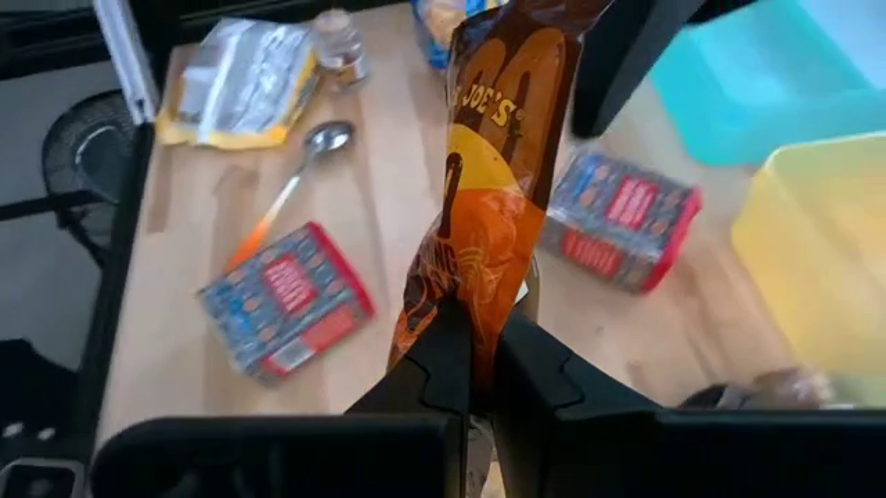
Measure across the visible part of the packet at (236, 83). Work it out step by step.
Real size ≈ 10.9 cm
Opposite edges: (180, 78), (312, 91)
Apparent size = sqrt((312 - 180)^2 + (91 - 78)^2) = 133 px
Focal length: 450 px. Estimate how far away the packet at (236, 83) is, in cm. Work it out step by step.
Distance from the camera = focal length * real size / apparent size = 450 * 10.9 / 133 = 36.9 cm
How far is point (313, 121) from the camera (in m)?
0.392
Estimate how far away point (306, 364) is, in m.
0.282
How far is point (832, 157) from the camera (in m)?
0.264
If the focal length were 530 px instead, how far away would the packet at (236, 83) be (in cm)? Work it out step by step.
Distance from the camera = focal length * real size / apparent size = 530 * 10.9 / 133 = 43.4 cm
